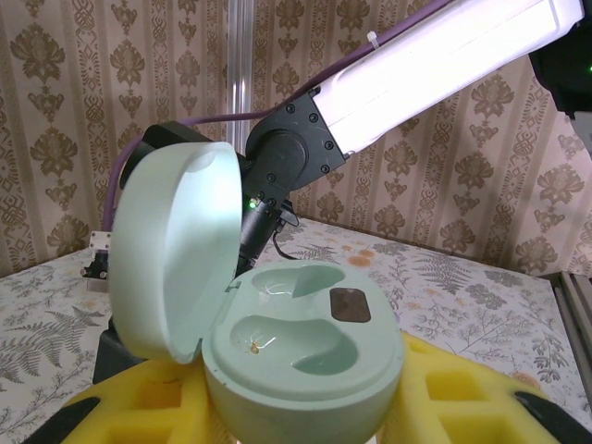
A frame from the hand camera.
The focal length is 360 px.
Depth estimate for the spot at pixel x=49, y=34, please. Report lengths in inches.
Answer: About 19.5 in.
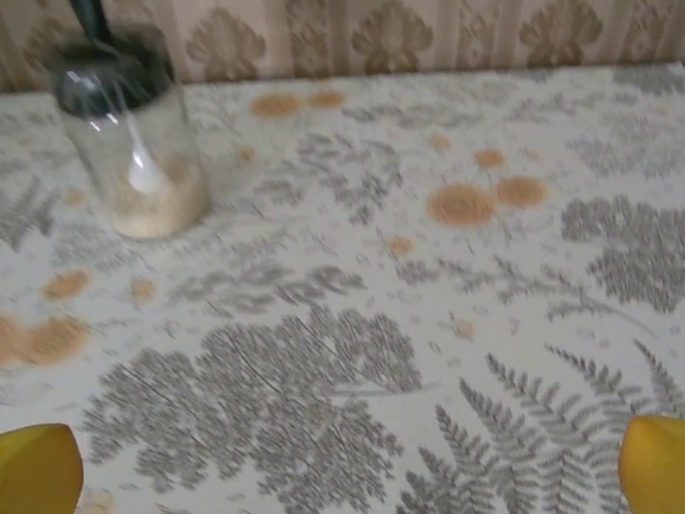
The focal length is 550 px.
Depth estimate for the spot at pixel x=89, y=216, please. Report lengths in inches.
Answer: About 13.7 in.
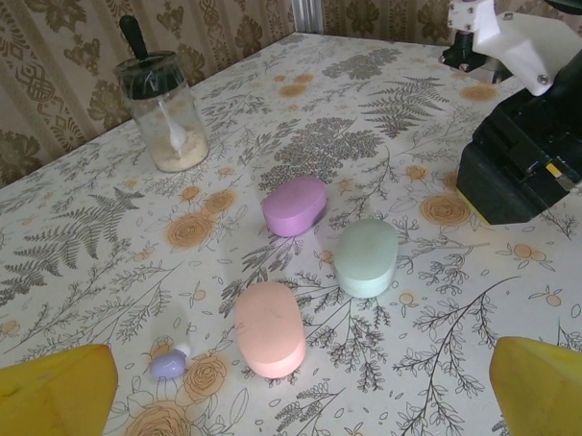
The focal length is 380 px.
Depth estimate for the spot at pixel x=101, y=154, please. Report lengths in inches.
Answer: About 18.7 in.
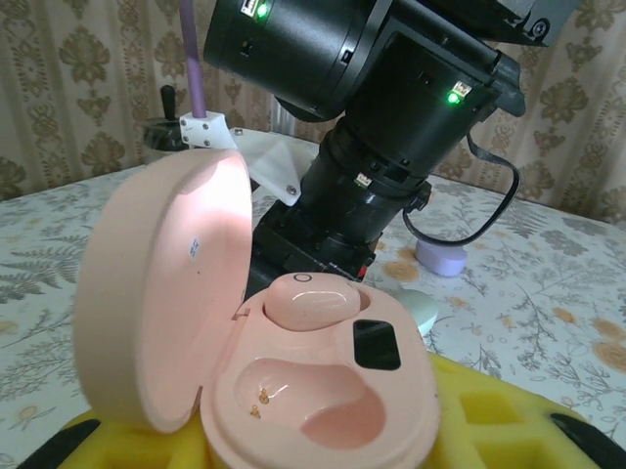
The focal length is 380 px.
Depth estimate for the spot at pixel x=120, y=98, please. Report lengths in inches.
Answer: About 22.2 in.
